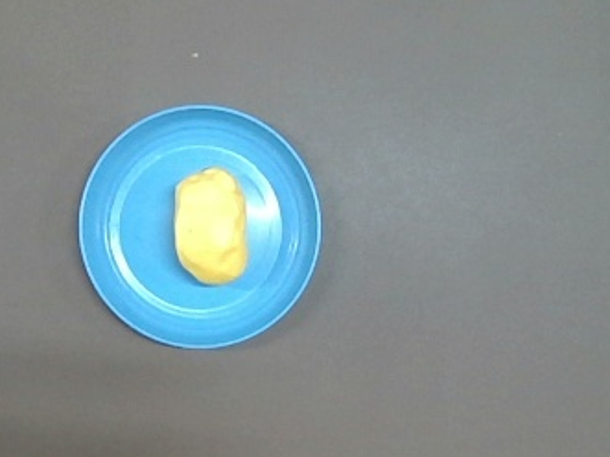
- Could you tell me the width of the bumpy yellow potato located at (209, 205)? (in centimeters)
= 5.5
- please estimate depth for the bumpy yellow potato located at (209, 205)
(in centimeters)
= 55.2
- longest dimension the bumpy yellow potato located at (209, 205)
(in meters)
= 0.091
